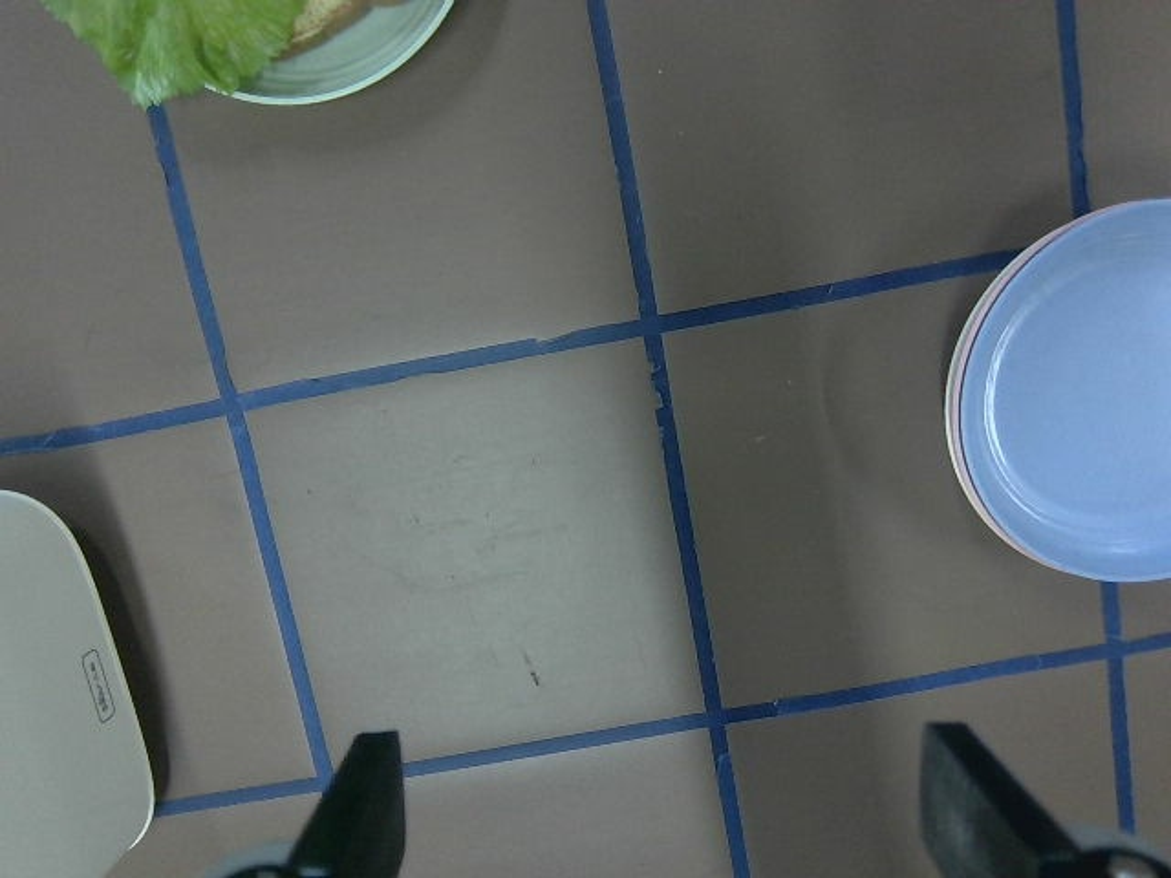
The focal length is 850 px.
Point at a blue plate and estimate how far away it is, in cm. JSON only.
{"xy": [1067, 375], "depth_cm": 46.9}
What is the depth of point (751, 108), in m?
0.456
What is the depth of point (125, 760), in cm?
48.7
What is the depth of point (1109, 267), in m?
0.454
